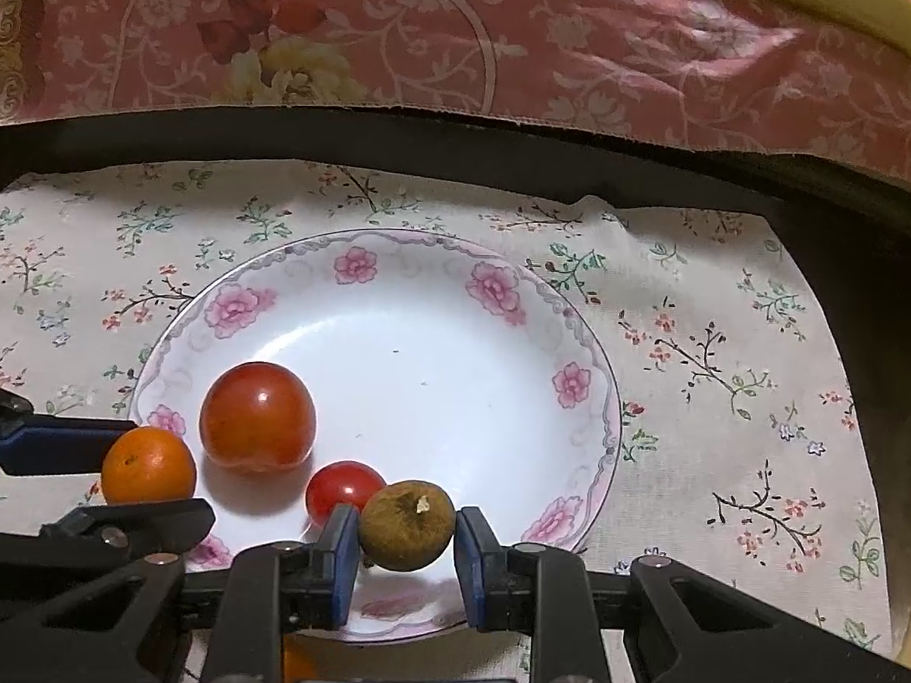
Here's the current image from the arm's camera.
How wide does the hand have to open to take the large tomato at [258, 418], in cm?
4.2 centimetres.
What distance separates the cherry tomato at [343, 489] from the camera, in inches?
7.3 inches.
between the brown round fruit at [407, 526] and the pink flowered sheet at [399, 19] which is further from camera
The pink flowered sheet.
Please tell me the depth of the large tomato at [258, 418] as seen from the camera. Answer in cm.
19.2 centimetres.
